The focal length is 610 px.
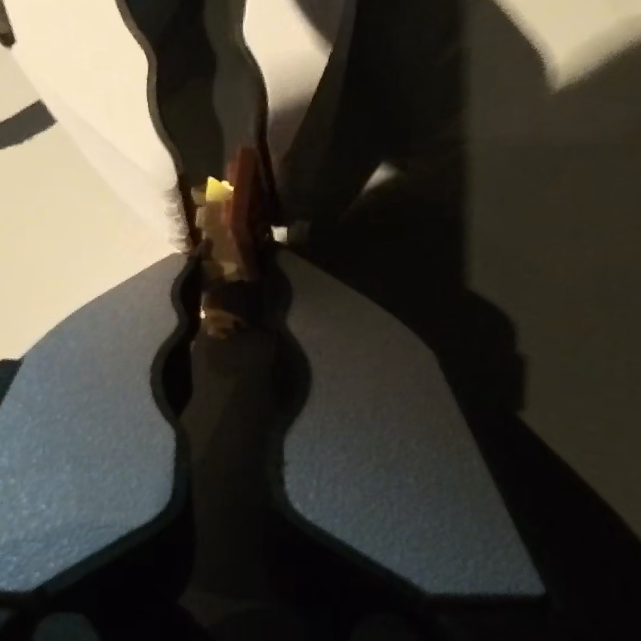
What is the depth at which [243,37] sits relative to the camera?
11.9 cm

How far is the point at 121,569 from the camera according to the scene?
0.065 metres

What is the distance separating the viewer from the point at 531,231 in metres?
0.149

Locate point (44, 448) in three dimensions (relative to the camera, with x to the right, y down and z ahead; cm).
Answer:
(-3.6, 1.7, 7.5)

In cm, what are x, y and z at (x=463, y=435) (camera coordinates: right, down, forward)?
(1.8, 1.5, 8.5)

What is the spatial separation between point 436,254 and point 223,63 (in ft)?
0.278

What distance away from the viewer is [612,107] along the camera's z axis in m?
0.153

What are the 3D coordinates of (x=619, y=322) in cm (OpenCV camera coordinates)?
(6.2, 0.0, 14.1)

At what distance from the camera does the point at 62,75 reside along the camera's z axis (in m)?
0.114

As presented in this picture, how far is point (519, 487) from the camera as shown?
0.079 m

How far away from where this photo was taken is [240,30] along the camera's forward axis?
11.9 centimetres

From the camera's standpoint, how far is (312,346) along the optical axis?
0.098 meters

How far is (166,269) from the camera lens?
11.4cm
